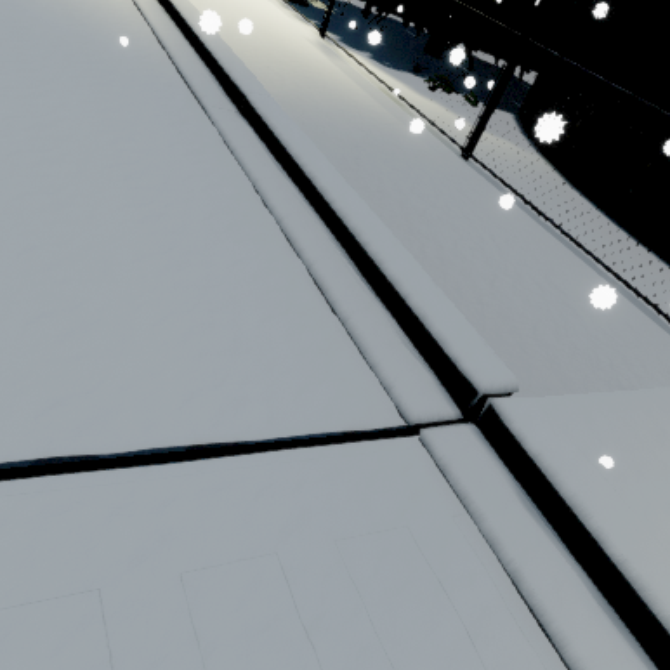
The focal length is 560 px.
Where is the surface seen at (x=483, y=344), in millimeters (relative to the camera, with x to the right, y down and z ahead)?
(962, 79, 3696)

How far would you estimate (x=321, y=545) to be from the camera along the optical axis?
235 centimetres

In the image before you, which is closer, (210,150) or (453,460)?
(453,460)

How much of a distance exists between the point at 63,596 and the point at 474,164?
24.6 feet

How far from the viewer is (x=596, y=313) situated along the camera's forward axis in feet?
17.2

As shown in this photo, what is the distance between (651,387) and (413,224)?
274cm

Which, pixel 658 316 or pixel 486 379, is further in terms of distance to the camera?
pixel 658 316

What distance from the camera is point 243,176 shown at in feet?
17.0

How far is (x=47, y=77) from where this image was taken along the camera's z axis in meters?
5.45

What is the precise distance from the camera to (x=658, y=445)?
351 centimetres

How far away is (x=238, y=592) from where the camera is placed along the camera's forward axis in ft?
6.73

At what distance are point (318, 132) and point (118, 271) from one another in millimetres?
4486

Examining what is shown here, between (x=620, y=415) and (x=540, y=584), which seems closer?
(x=540, y=584)

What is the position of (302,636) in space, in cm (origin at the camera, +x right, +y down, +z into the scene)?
(-12, 115, 200)

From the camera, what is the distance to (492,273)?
17.8 ft

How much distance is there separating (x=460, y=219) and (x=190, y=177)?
9.35ft

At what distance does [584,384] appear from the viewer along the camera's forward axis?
4.42 metres

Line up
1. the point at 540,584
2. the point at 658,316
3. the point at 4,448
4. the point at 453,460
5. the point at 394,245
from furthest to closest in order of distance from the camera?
the point at 658,316
the point at 394,245
the point at 453,460
the point at 540,584
the point at 4,448

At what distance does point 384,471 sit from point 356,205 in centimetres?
259

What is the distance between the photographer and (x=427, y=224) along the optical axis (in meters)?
6.00

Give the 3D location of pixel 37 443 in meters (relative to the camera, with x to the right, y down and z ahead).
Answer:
(-1.26, 0.46, 2.25)

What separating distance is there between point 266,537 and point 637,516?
196 centimetres

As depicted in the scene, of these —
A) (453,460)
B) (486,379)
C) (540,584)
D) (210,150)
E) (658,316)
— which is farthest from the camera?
(658,316)
